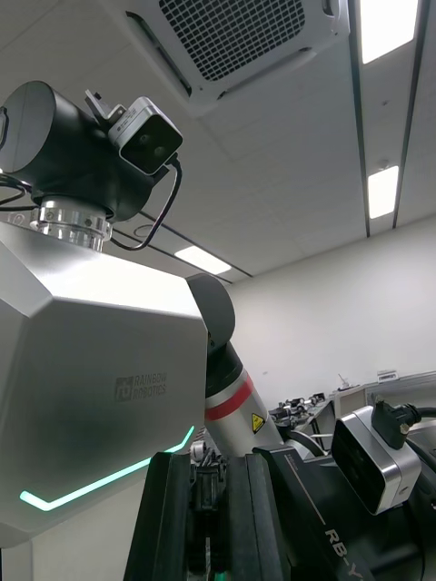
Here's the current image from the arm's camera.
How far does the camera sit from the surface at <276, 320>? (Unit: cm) around 541.0 cm
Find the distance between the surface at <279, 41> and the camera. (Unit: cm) around 174.1 cm
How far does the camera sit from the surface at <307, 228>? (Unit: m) around 4.307 m
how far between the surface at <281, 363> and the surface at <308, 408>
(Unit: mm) around 1439 mm
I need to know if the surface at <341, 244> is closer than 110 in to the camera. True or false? false
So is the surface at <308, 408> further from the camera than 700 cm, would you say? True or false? false
